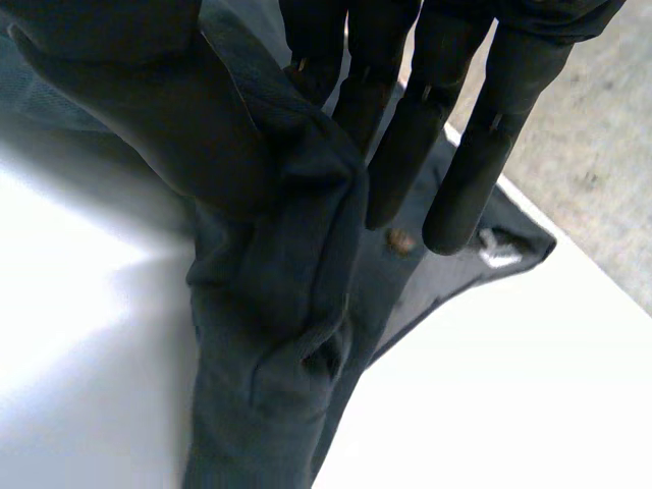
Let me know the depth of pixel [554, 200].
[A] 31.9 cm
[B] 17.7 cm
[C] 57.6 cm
[C]
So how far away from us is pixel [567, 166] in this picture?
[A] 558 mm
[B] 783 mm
[A]
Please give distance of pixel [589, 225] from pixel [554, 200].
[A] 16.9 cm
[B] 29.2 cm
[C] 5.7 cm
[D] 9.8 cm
[C]
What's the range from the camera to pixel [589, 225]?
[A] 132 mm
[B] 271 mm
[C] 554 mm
[C]
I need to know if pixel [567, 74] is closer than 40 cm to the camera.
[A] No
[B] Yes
[A]
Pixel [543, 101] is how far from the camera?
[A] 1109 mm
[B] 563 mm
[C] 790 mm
[B]
